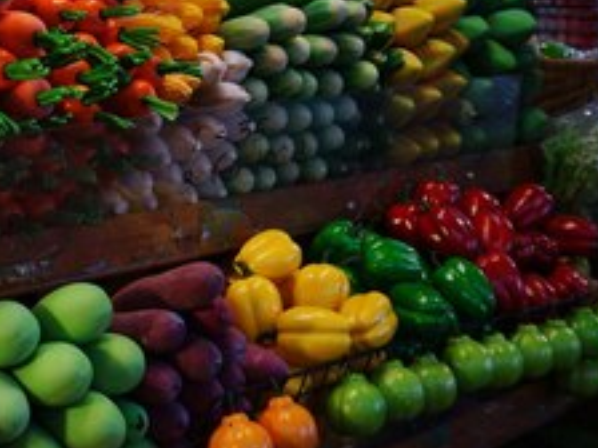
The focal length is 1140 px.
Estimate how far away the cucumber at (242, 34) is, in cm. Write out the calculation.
Endpoints: (220, 31), (270, 31)
Physical span: about 8.9 cm
Apparent span = 270 - 220 = 50 px
Depth = focal length * physical span / apparent span = 1140 * 8.9 / 50 = 202.9 cm
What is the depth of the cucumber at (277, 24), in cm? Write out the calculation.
Endpoints: (251, 14), (304, 14)
Physical span: about 9.7 cm
Apparent span = 304 - 251 = 53 px
Depth = focal length * physical span / apparent span = 1140 * 9.7 / 53 = 208.6 cm
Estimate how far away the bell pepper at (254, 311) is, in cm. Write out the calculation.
Endpoints: (255, 276), (255, 339)
Physical span: about 10.8 cm
Apparent span = 339 - 276 = 63 px
Depth = focal length * physical span / apparent span = 1140 * 10.8 / 63 = 195.4 cm
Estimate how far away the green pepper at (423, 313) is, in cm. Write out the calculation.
Endpoints: (387, 290), (459, 327)
Physical span: about 15.3 cm
Apparent span = sqrt((459 - 387)^2 + (327 - 290)^2) = 81 px
Depth = focal length * physical span / apparent span = 1140 * 15.3 / 81 = 215.3 cm
